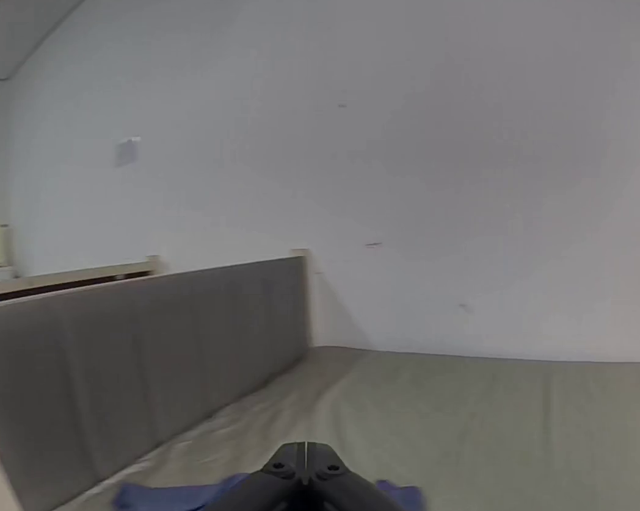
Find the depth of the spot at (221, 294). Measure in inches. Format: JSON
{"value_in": 32.7}
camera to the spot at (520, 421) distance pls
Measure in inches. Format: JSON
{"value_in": 25.3}
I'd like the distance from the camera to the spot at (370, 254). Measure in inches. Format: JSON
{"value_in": 50.4}
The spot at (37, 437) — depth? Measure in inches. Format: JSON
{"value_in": 14.4}
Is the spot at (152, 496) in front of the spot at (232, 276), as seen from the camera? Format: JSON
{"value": true}
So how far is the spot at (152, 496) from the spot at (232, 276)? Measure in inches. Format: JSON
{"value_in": 22.4}
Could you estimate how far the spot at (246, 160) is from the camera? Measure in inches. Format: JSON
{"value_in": 57.2}
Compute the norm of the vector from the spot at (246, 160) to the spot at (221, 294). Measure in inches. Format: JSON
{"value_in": 31.8}
